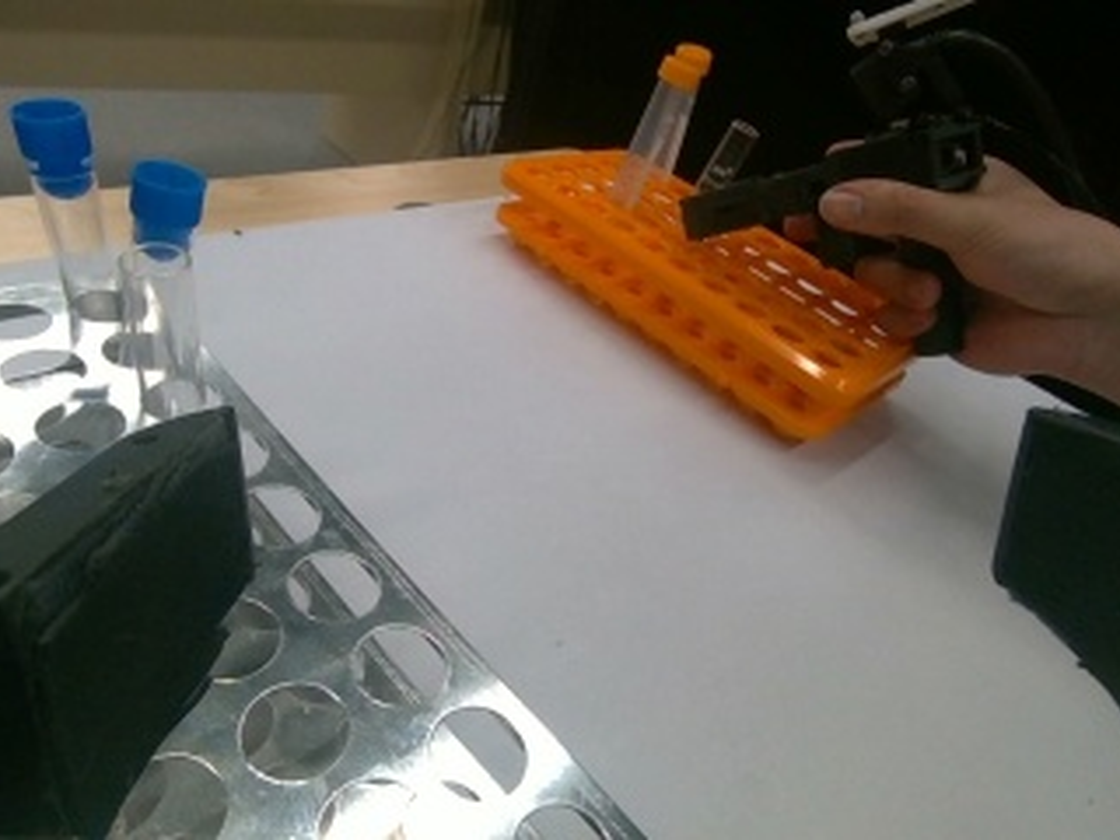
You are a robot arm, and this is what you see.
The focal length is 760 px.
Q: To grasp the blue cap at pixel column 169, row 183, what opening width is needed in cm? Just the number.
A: 1.5
